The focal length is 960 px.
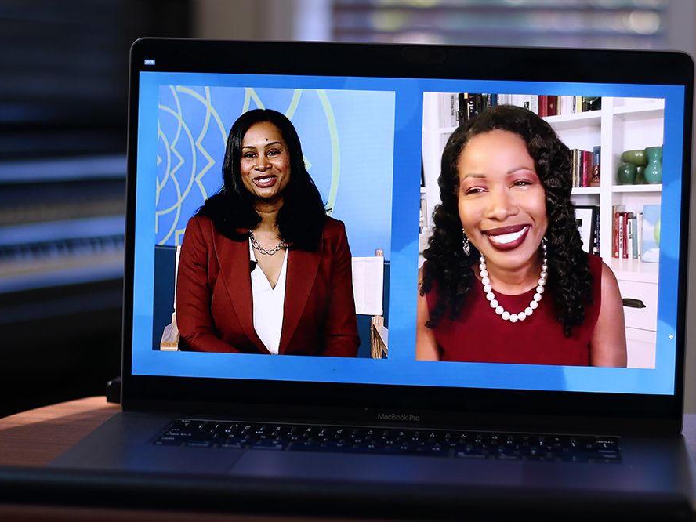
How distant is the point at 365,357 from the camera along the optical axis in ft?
2.73

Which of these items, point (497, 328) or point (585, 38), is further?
point (585, 38)

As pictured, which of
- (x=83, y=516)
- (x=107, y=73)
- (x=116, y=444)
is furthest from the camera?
(x=107, y=73)

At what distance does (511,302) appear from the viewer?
831 mm

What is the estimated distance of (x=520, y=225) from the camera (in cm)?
83

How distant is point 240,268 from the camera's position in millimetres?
847

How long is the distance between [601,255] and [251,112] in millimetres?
326

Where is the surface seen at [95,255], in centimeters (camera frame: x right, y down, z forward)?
(-54, -1, 204)

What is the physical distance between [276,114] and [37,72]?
1366mm

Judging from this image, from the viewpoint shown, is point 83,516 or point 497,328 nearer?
point 83,516

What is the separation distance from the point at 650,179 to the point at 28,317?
139cm

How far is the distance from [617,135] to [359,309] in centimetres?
26

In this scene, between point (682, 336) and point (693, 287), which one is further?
point (693, 287)

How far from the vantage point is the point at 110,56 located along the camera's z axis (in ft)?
7.28

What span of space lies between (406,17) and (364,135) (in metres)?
1.60

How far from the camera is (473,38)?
2331 millimetres

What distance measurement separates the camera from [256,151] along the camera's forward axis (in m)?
0.85

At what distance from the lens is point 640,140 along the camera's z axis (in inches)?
32.1

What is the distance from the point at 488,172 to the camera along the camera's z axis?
2.74ft

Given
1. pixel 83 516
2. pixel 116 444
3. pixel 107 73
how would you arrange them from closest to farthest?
pixel 83 516 < pixel 116 444 < pixel 107 73

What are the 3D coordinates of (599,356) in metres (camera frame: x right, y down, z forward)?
(0.21, 0.08, 0.82)

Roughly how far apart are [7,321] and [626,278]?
1.35 metres

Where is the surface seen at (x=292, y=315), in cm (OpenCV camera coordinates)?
(-5, 5, 84)
